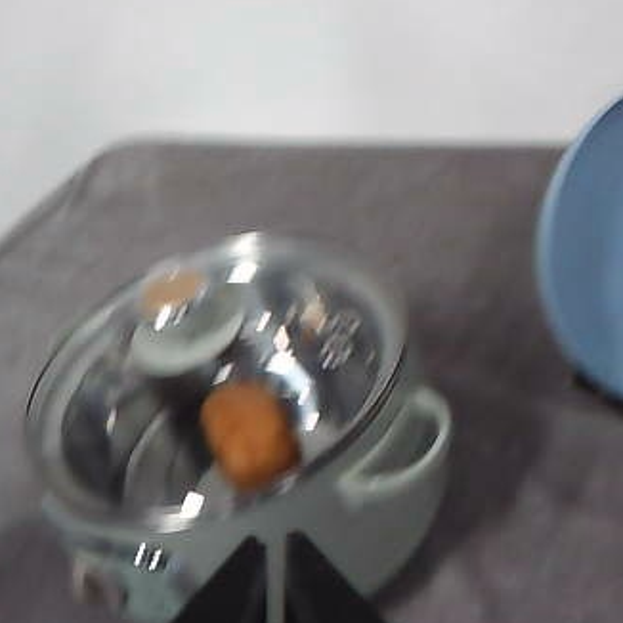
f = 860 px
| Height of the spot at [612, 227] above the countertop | 12 cm. |
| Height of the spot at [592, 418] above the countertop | 0 cm. |
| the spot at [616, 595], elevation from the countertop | 0 cm. |
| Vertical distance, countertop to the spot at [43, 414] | 13 cm. |
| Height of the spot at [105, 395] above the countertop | 12 cm. |
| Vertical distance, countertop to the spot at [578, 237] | 13 cm. |
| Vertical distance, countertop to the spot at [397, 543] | 5 cm. |
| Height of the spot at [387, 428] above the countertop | 12 cm. |
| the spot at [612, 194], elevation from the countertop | 14 cm. |
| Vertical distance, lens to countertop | 45 cm. |
